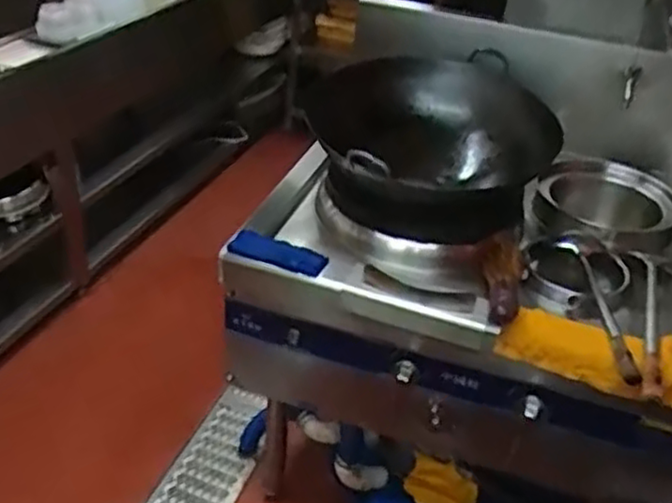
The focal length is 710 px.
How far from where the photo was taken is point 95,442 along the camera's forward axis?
214.5 centimetres

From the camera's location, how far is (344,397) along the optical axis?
139.9cm

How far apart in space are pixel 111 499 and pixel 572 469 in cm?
143.5

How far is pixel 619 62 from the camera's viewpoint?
166.0 centimetres

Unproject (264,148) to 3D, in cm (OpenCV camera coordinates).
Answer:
(-27.3, -39.1, 270.7)

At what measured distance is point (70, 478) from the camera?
210.5 cm

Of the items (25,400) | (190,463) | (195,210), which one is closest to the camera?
(190,463)

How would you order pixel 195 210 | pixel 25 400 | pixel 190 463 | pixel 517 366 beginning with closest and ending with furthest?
pixel 517 366
pixel 190 463
pixel 25 400
pixel 195 210

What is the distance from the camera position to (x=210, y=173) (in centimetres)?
254.9

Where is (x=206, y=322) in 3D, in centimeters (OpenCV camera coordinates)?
(-39.0, 21.4, 215.0)

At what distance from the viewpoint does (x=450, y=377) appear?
125.6 cm

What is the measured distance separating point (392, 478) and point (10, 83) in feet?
4.218

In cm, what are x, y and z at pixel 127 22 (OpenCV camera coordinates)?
(-56.1, -61.4, 191.3)

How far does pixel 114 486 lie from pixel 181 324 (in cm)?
53.3

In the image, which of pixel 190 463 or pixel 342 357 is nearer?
pixel 342 357

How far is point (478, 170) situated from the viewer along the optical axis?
1.434m

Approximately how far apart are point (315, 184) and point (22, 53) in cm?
83.4

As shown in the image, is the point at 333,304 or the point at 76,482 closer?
the point at 333,304

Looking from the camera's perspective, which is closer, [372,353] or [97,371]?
[372,353]

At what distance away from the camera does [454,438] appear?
1312mm

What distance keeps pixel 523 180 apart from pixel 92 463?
154.3cm

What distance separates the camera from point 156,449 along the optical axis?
2.184 m

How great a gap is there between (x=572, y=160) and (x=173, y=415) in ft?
4.538
